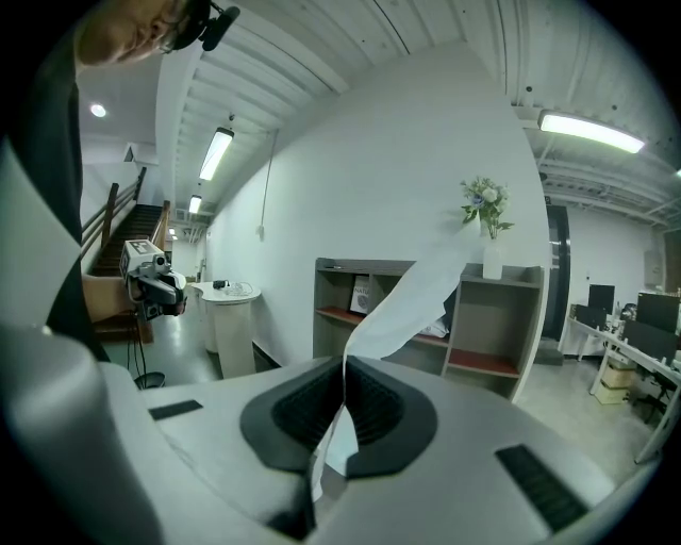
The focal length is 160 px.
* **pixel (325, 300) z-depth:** 0.857 m.
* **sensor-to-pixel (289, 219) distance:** 1.176 m.
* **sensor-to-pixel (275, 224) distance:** 1.317 m.
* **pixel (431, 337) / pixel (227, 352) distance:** 1.328 m.
